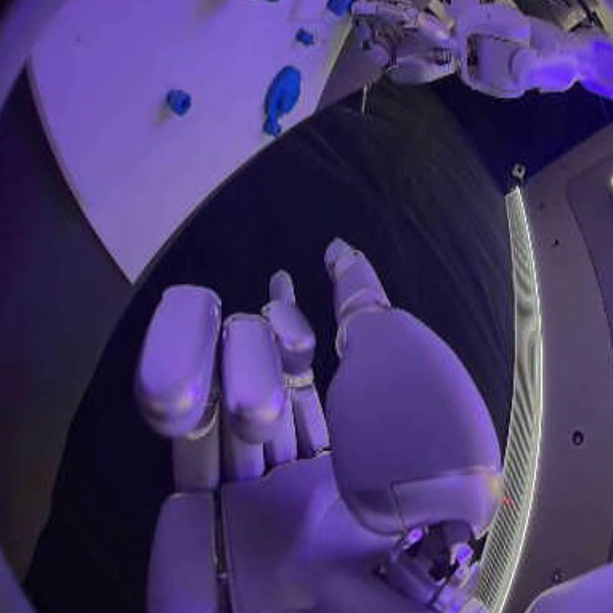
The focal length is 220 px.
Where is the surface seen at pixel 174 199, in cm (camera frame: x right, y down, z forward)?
(-13.4, -8.7, 18.8)

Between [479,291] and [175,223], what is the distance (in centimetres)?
161.2

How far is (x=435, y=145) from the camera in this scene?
1.303m

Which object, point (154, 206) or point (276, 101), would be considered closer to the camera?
point (154, 206)

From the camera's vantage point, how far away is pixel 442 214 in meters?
1.116

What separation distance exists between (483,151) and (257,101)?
3114mm

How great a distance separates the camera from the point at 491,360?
110.0 cm

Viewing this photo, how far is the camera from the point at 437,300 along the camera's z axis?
94.3 cm

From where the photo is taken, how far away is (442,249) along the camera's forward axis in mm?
1042

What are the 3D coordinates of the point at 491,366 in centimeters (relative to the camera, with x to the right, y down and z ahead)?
(124.5, 30.6, 109.0)

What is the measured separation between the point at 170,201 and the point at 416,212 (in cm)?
111.2

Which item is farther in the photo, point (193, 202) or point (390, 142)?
point (390, 142)

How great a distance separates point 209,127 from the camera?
0.560 feet

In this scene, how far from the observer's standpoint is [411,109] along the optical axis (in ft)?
4.131

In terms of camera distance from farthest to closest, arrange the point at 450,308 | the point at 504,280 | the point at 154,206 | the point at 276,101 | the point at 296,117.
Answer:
the point at 504,280
the point at 450,308
the point at 296,117
the point at 276,101
the point at 154,206

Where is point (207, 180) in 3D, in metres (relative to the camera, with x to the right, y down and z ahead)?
(-0.116, -0.117, 0.225)

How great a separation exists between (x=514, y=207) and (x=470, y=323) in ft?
6.818

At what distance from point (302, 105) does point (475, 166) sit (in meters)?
2.431

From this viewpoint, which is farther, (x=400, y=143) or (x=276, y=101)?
(x=400, y=143)

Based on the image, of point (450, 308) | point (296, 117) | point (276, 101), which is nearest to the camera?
point (276, 101)

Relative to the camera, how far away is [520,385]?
1.143 metres

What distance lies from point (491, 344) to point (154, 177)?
1.740 meters

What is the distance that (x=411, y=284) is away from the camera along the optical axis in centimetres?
88.2
